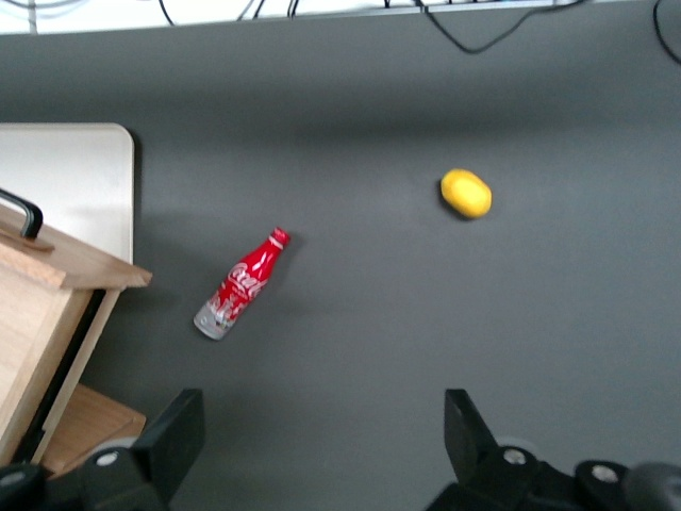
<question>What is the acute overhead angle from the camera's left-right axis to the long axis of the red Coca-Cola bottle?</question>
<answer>Roughly 51 degrees.</answer>
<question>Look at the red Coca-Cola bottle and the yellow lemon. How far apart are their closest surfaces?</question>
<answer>Roughly 23.9 cm.</answer>
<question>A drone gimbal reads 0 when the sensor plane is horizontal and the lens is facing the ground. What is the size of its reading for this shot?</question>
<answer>Roughly 2 degrees.</answer>
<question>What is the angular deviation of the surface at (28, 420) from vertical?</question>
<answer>Roughly 11 degrees.</answer>
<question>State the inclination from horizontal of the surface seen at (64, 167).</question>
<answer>Roughly 0 degrees.</answer>
